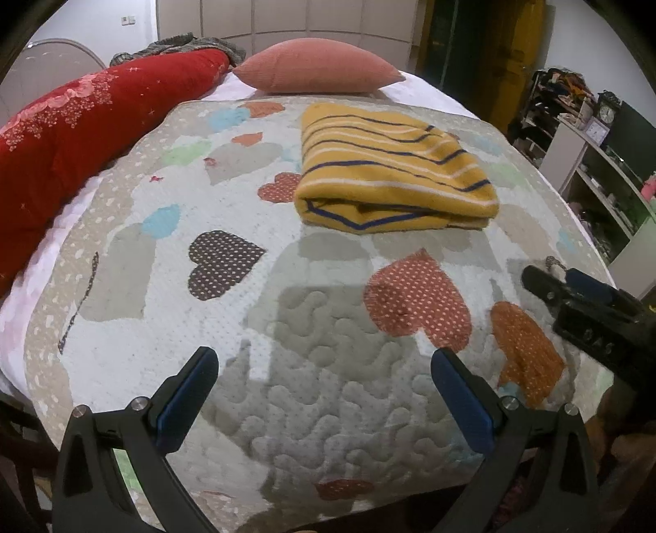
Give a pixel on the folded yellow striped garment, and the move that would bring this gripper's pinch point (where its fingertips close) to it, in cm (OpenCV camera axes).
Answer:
[394,171], offset (6.0, -12.4, 6.9)

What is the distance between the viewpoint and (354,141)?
0.728ft

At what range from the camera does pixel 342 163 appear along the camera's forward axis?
0.202 m

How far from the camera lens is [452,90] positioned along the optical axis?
2238 millimetres

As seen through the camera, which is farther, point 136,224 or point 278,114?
point 278,114

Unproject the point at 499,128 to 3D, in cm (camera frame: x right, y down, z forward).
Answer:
(181.3, -151.9, 183.4)

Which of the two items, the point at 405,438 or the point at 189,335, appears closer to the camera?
the point at 405,438

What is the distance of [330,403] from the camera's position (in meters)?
0.141

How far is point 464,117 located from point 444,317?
0.648 meters

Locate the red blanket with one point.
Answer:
(82, 123)

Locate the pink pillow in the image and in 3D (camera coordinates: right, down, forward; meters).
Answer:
(319, 65), at (-0.015, -0.498, 0.450)

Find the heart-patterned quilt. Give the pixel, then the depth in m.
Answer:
(329,410), 0.138 m

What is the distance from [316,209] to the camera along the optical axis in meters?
0.210

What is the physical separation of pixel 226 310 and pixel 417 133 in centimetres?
28.0

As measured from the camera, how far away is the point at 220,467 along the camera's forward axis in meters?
0.113

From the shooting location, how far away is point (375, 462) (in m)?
0.122

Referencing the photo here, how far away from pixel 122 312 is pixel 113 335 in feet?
0.073

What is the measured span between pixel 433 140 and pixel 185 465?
0.372 meters

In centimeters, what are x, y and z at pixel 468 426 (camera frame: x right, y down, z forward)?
(5.1, 5.4, 6.7)

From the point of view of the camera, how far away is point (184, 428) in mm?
69

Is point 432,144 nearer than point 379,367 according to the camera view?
No
